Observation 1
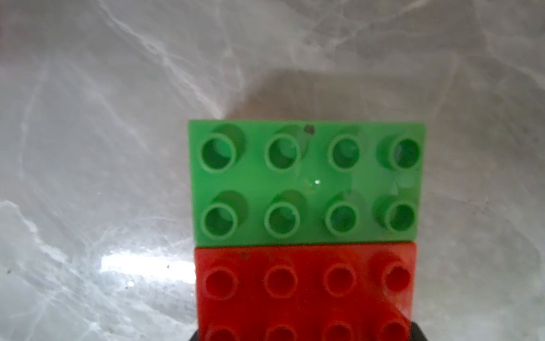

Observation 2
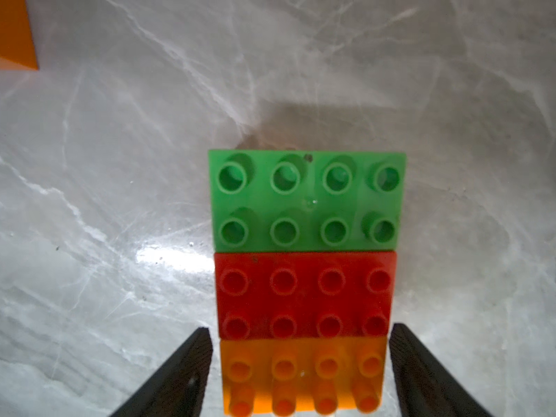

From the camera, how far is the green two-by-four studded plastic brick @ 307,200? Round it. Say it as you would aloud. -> seven centimetres
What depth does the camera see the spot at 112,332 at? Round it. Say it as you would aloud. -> thirteen centimetres
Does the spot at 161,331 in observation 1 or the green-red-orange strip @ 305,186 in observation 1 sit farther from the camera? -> the spot at 161,331 in observation 1
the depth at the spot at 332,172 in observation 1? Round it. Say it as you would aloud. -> seven centimetres
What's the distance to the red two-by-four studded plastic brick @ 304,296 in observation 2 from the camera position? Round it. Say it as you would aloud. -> eight centimetres
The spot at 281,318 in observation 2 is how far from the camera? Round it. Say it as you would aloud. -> eight centimetres
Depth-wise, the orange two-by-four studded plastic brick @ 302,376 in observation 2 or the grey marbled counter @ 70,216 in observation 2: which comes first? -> the orange two-by-four studded plastic brick
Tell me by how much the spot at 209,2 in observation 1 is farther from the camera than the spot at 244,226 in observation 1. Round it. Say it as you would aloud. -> three centimetres
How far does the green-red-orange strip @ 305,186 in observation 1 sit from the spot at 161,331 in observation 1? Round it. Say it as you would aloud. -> ten centimetres
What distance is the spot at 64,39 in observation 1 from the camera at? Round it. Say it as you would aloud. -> eleven centimetres
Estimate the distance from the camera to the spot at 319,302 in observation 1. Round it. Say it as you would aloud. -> seven centimetres
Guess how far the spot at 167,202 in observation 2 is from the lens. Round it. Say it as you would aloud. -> twelve centimetres
